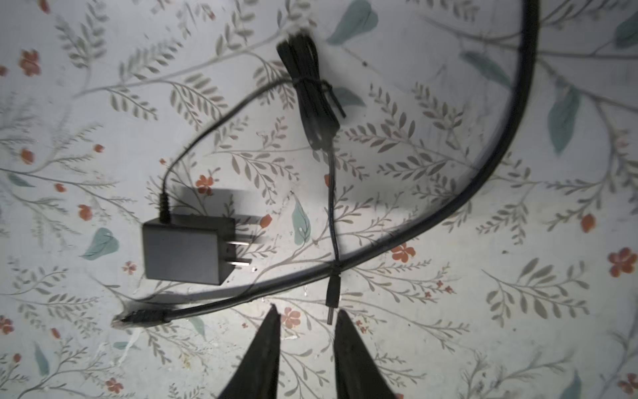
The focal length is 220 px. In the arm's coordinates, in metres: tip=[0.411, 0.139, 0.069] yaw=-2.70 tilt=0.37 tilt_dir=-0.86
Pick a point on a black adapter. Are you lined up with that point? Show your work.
Black adapter: at (191, 245)
Spot straight below the gripper: (314, 262)
Offset right in the image ~ -0.071 m
Offset up in the image ~ 0.018 m
Image right, in the arm's axes = (cos(yaw), sin(yaw)) = (cos(-2.70), sin(-2.70)) = (-0.904, -0.427)
Image up, in the arm's axes = (-sin(yaw), cos(yaw)) = (0.427, -0.904)
Move = offset right * image right + offset up * image up = -0.071 * (-0.904, -0.427) + 0.018 * (0.427, -0.904) = (0.072, 0.014) m
New position = tip + move = (0.411, 0.139) + (0.072, 0.014) = (0.483, 0.153) m
Distance to move = sqrt(0.072**2 + 0.014**2) = 0.073 m
Lined up (within 0.02 m)? 0.073 >= 0.02, so no
